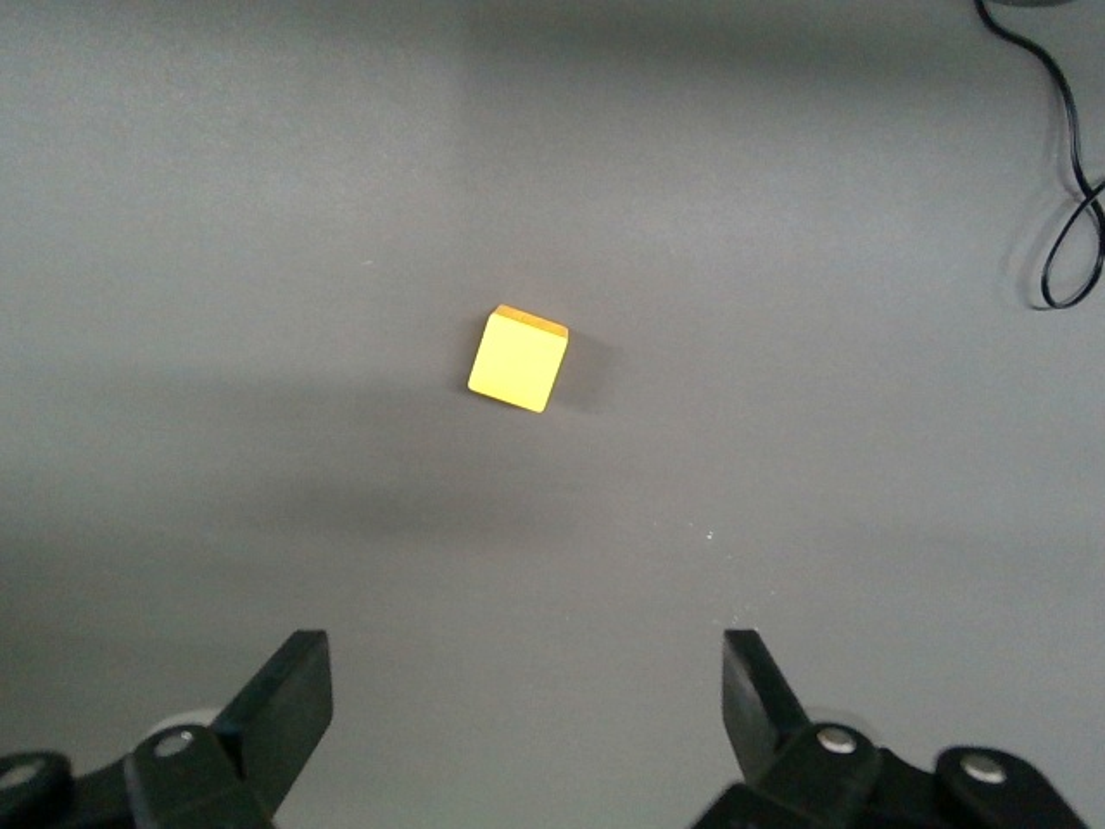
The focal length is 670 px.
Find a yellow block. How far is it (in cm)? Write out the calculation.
Pixel: (520, 354)
Opposite edges: (504, 401), (533, 316)
Size in the image = √((533 − 504)² + (401 − 316)²) = 90 px
Real size ≈ 5.6 cm
Distance = focal length × real size ÷ size in the image = 670 × 5.6 ÷ 90 = 41.7 cm
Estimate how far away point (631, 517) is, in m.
0.49
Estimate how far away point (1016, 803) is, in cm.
8.8
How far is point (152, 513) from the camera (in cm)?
49.9
